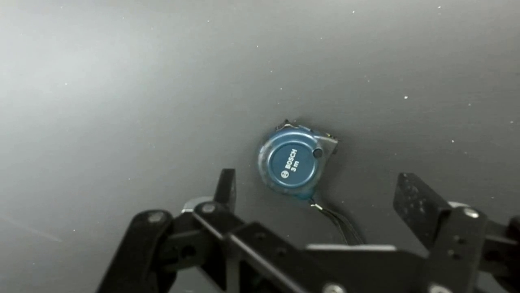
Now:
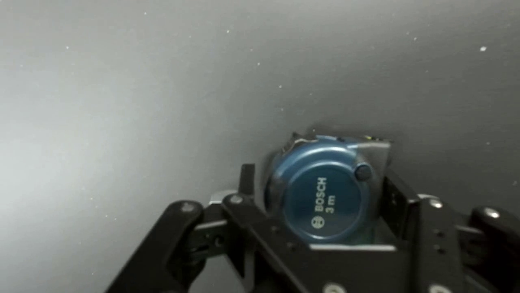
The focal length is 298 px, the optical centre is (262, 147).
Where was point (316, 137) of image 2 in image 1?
[298, 126]
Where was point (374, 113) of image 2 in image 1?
[336, 120]
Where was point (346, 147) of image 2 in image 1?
[313, 136]
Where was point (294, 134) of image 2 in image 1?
[286, 120]
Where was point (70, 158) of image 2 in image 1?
[136, 100]
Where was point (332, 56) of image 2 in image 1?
[319, 78]
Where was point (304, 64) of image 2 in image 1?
[301, 79]
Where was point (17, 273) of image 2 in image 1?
[79, 167]
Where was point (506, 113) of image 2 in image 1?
[412, 139]
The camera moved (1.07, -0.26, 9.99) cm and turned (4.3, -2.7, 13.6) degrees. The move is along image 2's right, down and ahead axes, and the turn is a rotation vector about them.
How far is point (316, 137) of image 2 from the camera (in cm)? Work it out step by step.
In image 1: (298, 126)
Lens distortion: small
Corrected for the turn = (298, 126) rotated by (-4.3, 2.7, -13.6) degrees = (309, 139)
Disparity in x = 309 − 316 = -7 px, too small to triangulate
Depth ≈ 15.4 cm
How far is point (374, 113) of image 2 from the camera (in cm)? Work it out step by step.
In image 1: (336, 120)
Lens distortion: small
Corrected for the turn = (336, 120) rotated by (-4.3, 2.7, -13.6) degrees = (345, 124)
Disparity in x = 345 − 374 = -29 px
Pixels from centre = 345 − 262 = 83 px
Depth = (focal length × move right − pixels from centre × move ahead) / disparity = (298 × 1.07 − 83 × 9.99) / (-29) = (318.86 − 829.17) / (-29) = -510.31 / (-29) = 17.6 cm
